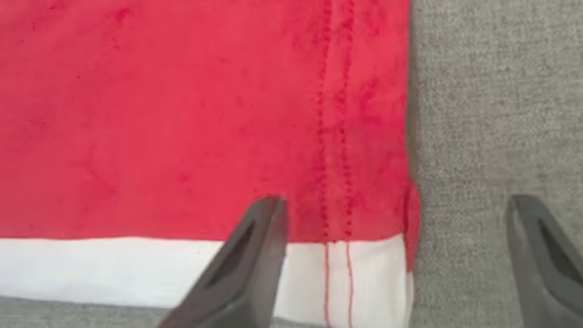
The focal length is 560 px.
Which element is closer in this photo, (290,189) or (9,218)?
(290,189)

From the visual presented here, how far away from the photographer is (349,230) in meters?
0.124

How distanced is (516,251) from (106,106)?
0.110m

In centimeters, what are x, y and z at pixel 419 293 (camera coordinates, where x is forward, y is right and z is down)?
(12.2, 2.8, 2.9)

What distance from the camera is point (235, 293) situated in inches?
3.39

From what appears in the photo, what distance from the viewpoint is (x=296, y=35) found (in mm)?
133

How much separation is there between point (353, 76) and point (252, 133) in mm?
28

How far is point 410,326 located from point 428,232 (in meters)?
0.022

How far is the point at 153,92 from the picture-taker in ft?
0.491

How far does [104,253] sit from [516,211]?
4.11 inches

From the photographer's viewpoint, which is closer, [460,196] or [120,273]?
[460,196]

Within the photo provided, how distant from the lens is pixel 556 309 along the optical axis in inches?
3.09

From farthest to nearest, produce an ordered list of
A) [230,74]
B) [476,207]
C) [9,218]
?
1. [9,218]
2. [230,74]
3. [476,207]

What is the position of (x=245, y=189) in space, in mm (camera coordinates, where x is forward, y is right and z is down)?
(135, -10, 6)

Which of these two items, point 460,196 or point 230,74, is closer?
point 460,196

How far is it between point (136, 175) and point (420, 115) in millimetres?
73

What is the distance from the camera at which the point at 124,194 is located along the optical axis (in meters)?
0.151

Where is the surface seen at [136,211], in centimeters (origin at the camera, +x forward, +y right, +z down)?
(14.9, -3.8, 1.2)

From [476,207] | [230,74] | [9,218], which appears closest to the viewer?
[476,207]

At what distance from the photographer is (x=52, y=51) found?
16.4cm

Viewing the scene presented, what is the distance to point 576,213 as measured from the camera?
0.108 m

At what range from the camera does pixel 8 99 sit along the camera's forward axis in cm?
16.8
